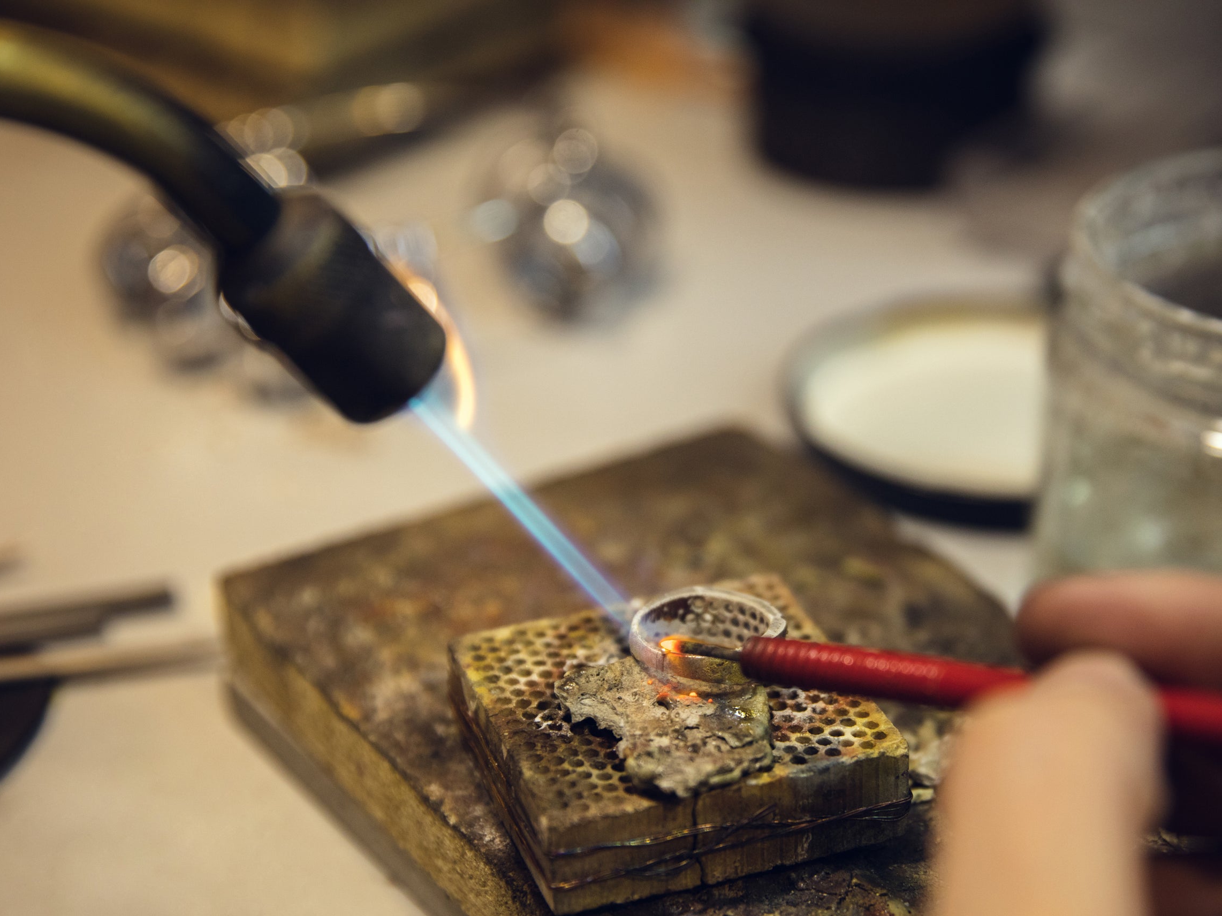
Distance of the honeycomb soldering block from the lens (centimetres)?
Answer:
32.9 cm.
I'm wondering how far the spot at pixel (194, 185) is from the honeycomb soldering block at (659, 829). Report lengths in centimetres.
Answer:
11.9 cm.
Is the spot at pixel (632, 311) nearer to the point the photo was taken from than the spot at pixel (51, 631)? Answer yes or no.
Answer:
No.
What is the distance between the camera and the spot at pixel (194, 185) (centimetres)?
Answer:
34.1 cm.
